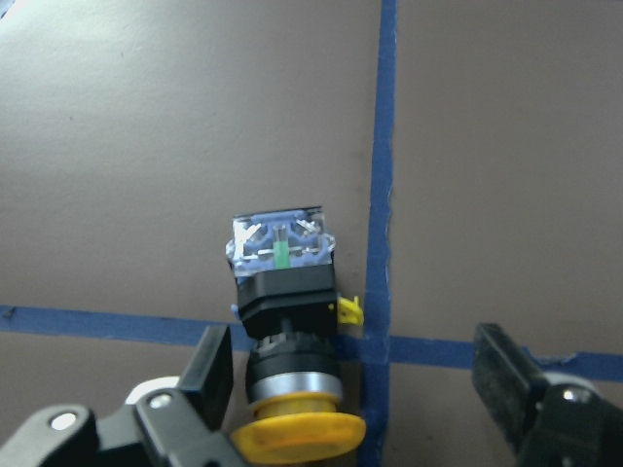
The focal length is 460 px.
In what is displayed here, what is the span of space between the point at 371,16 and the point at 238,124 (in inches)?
4.52

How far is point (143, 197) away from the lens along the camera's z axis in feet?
0.663

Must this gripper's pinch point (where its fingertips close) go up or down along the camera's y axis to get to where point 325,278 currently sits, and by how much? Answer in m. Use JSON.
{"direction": "up", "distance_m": 0.024}

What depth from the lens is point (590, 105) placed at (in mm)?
229

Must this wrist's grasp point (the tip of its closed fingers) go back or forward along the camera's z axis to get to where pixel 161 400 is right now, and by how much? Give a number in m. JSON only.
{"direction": "back", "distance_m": 0.057}

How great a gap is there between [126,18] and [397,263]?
22.7 centimetres

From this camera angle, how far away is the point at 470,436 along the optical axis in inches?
5.82

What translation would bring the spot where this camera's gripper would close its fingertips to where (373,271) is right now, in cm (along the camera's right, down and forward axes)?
(1.0, -2.3, 2.2)

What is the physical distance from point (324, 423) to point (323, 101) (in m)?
0.164

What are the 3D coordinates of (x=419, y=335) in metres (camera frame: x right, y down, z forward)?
(0.036, 0.038, 0.166)

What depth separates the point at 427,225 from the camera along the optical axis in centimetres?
19.2

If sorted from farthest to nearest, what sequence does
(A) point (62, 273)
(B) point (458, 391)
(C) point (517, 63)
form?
(C) point (517, 63) → (A) point (62, 273) → (B) point (458, 391)

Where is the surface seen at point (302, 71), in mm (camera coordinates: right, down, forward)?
(-9, -87, 247)

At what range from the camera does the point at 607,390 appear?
0.506ft

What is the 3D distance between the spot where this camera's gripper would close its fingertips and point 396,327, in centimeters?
2.0

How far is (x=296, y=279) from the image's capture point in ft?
0.473

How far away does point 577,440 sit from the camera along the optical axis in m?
0.086

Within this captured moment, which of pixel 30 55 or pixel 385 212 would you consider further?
pixel 30 55

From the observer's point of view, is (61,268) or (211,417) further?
(61,268)

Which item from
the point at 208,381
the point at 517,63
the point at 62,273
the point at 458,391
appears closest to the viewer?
the point at 208,381

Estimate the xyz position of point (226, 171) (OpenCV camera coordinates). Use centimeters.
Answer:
(-4.3, -2.8, 21.0)

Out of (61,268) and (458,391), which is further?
(61,268)

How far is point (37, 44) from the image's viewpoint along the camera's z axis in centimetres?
26.4

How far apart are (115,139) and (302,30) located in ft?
0.407

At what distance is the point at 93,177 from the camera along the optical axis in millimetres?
209

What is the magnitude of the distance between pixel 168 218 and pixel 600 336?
0.175m
